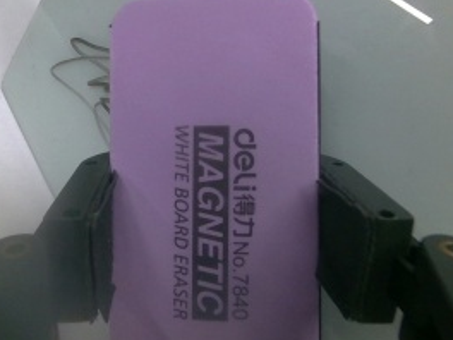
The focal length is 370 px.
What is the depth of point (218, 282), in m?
0.08
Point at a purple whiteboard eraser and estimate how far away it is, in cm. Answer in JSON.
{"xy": [215, 50], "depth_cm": 8.2}
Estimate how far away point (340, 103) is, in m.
0.11
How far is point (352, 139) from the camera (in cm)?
10.4
